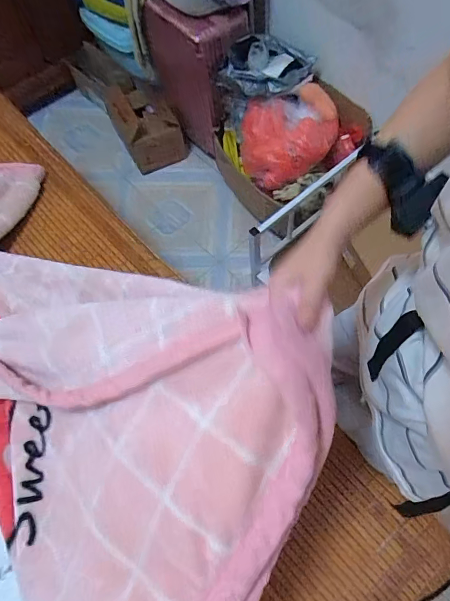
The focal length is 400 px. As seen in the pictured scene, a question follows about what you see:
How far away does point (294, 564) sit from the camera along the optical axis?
0.671 metres

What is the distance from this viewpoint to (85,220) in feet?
3.652

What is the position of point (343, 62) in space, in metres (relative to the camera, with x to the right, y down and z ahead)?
(0.408, -0.765, 1.392)

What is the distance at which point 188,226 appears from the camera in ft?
5.597

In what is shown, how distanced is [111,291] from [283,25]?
1050mm

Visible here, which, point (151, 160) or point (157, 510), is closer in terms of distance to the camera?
point (157, 510)

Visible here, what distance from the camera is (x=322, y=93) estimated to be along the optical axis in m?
1.406

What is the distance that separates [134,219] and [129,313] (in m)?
1.170

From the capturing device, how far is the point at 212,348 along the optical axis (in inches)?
19.36

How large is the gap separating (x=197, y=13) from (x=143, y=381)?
130.6 centimetres

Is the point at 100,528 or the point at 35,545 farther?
the point at 35,545

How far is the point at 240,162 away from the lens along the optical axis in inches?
61.49

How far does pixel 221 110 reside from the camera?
152.3 centimetres

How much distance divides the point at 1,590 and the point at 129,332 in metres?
0.510

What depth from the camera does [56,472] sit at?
0.678 m

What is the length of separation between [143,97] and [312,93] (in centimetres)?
75.9

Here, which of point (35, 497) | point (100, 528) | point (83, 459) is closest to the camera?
point (100, 528)

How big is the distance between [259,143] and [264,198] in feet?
0.578

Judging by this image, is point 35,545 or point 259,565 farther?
point 35,545

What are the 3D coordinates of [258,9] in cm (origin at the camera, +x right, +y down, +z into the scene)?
(12.2, -87.5, 136.6)

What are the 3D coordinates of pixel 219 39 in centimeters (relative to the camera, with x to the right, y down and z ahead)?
(0.3, -80.7, 141.4)

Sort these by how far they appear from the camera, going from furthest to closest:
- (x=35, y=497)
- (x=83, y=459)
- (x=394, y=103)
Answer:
(x=394, y=103) → (x=35, y=497) → (x=83, y=459)

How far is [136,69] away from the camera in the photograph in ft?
5.898
